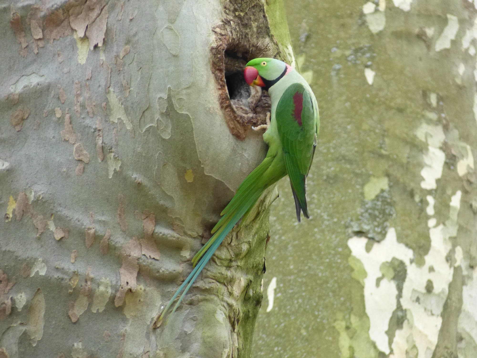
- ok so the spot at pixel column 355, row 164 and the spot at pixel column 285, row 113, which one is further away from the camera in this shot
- Depth comparison of the spot at pixel column 355, row 164 and the spot at pixel column 285, row 113: the farther is the spot at pixel column 355, row 164.
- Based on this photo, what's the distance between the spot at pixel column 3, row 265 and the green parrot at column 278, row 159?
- The straight-line distance between the spot at pixel column 3, row 265 and the green parrot at column 278, row 159 is 413 millimeters.
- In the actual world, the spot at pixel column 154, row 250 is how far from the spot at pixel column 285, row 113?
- Between the spot at pixel column 154, row 250 and the spot at pixel column 285, row 113, the distance is 289 millimeters.
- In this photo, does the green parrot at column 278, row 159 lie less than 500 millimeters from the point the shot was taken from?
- nope
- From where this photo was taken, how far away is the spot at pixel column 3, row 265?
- The spot at pixel column 3, row 265 is at a depth of 920 millimeters.
